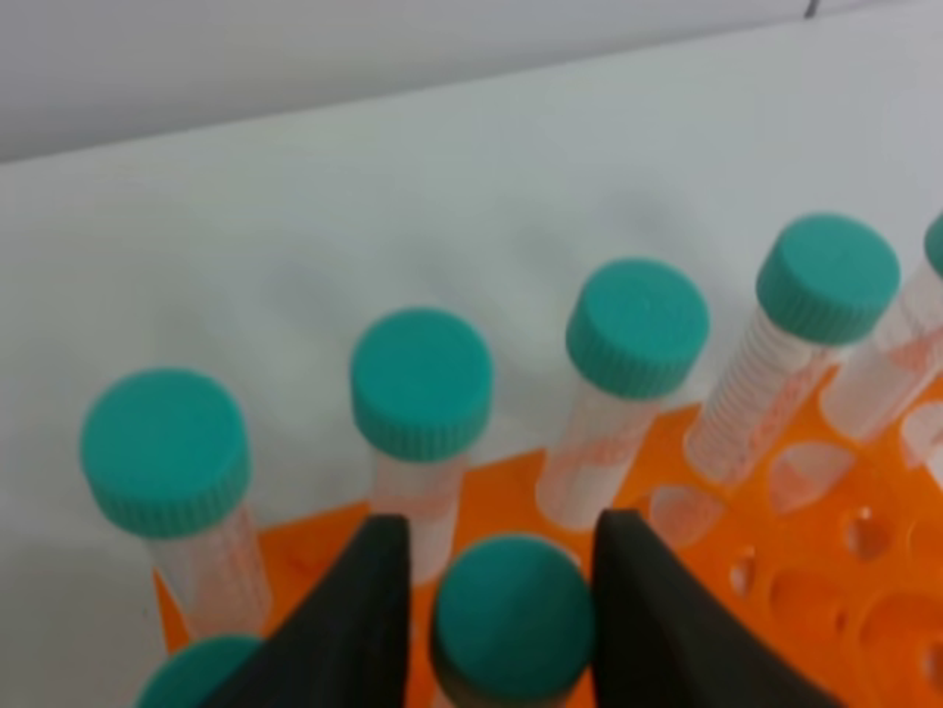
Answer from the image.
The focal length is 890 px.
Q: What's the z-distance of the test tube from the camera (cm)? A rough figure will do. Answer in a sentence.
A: In this image, the depth of the test tube is roughly 11 centimetres.
